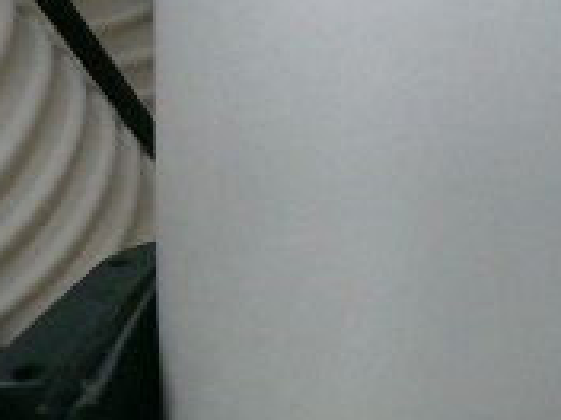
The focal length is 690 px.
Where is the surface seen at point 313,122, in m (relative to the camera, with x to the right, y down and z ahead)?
(0.003, -0.008, 0.062)

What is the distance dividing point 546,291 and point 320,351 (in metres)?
0.020

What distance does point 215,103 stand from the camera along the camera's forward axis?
69 mm

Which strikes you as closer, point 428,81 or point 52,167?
point 428,81

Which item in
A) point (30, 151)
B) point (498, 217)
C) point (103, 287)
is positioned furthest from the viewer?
point (30, 151)

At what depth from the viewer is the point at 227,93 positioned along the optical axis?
6.8cm

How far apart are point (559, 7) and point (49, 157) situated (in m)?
0.120

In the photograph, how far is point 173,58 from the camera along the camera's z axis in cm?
7.5

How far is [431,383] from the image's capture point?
0.185 feet

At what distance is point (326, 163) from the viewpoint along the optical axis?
61mm

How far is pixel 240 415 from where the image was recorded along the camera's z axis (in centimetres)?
6.5

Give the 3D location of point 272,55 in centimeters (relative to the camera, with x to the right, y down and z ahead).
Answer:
(0.0, -1.4, 6.4)

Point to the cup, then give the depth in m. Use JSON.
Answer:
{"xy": [447, 211], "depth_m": 0.058}

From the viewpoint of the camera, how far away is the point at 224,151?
0.068m

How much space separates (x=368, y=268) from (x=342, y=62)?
0.018 m

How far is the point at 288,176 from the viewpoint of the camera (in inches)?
2.48
